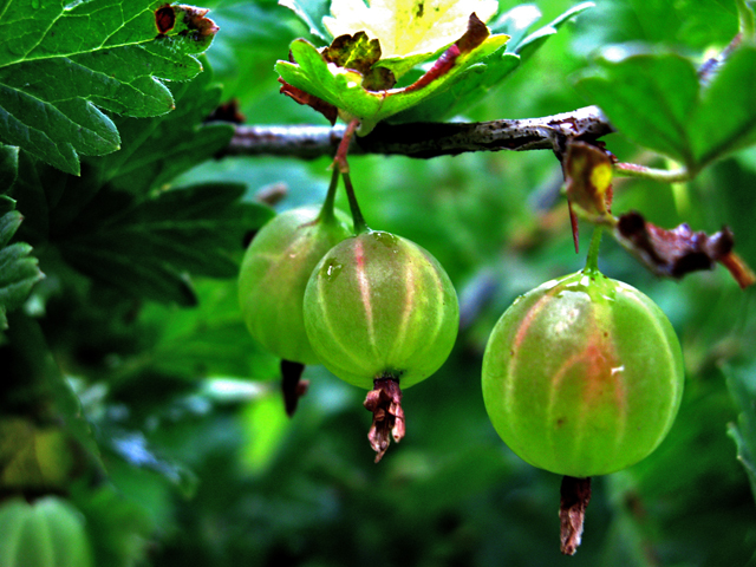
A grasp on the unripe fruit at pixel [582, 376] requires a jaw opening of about 0.016 meters.
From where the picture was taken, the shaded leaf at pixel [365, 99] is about 0.082 meters away.
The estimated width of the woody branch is 0.003 meters.
